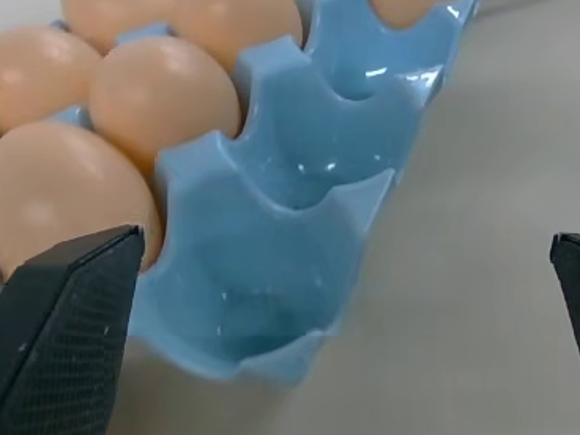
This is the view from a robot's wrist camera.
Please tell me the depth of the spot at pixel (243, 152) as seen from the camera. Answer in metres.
It's 0.162 metres away.
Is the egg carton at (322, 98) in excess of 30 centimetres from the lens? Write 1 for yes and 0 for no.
0
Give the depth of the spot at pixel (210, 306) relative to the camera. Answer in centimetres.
It's roughly 14.8 centimetres from the lens.
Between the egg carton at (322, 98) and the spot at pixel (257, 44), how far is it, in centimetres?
I'd say 2.5 centimetres.
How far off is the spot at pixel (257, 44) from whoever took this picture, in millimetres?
Its depth is about 179 millimetres.
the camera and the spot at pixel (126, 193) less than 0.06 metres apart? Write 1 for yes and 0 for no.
0
